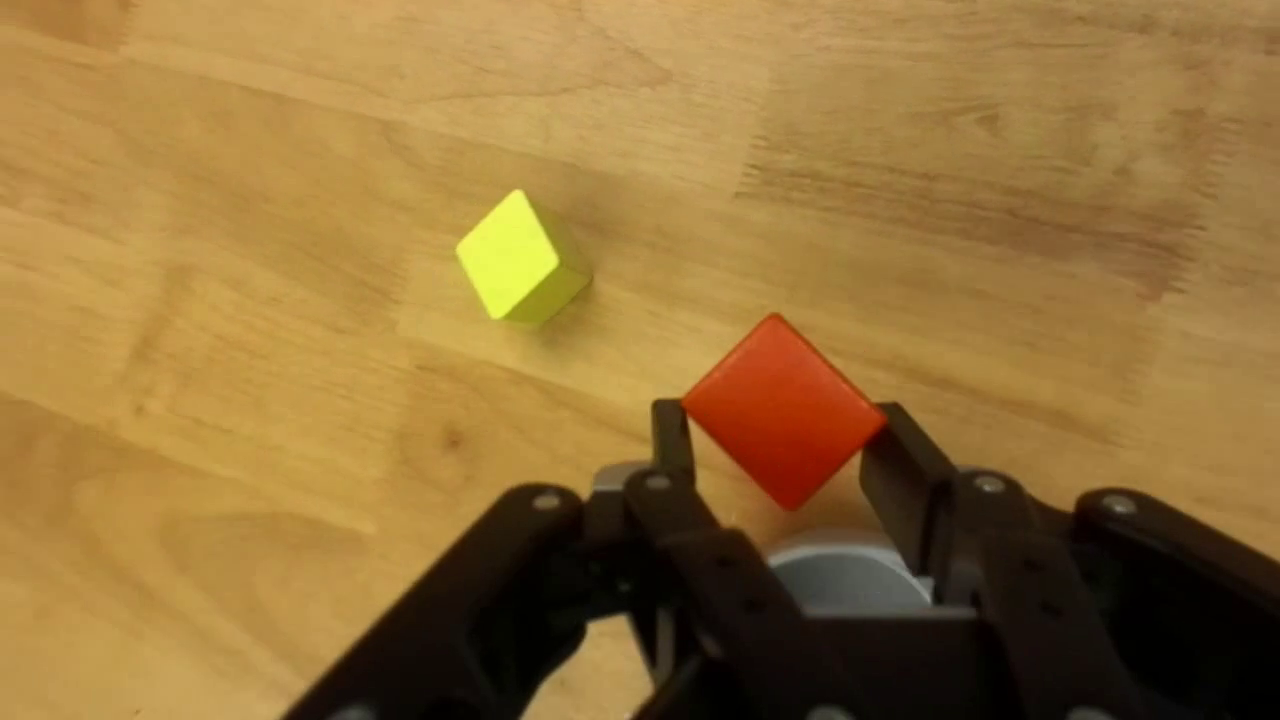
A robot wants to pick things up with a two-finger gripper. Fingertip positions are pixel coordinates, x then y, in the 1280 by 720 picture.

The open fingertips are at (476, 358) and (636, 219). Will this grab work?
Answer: Yes

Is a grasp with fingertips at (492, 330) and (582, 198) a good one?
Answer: Yes

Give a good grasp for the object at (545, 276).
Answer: [[480, 307], [600, 225]]

